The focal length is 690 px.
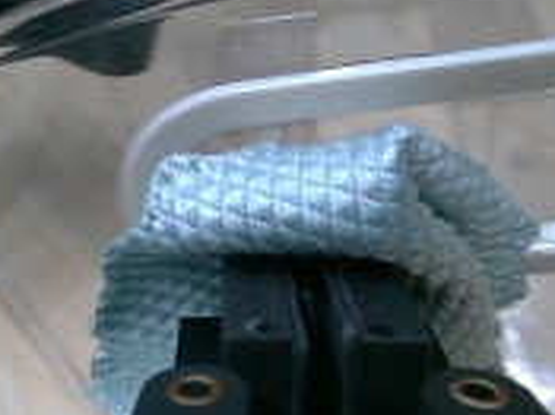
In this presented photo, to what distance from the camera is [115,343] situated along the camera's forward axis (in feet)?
0.33

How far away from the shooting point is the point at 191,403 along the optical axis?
0.07 m

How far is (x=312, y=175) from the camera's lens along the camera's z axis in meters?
0.09

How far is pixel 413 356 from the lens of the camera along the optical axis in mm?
73

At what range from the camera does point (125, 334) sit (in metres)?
0.10

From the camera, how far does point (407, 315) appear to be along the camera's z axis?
0.256 feet

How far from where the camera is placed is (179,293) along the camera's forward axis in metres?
0.10

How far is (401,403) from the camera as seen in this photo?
0.239ft

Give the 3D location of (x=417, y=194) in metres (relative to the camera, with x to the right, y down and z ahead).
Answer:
(0.018, -0.002, 0.091)

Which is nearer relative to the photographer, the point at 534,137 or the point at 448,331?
the point at 448,331

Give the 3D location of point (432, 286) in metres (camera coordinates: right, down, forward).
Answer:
(0.020, 0.011, 0.093)

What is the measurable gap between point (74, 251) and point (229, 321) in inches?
7.69

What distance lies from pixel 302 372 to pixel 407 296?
0.02m

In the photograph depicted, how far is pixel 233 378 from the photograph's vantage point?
0.07 meters

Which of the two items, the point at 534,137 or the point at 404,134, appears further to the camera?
the point at 534,137

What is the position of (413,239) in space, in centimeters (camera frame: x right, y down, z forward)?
(1.7, 0.4, 8.8)

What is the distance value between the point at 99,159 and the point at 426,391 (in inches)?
9.72

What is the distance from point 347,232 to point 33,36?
0.11 m

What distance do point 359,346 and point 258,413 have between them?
0.54 inches

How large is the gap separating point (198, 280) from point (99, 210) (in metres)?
0.18

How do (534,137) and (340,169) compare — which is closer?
(340,169)
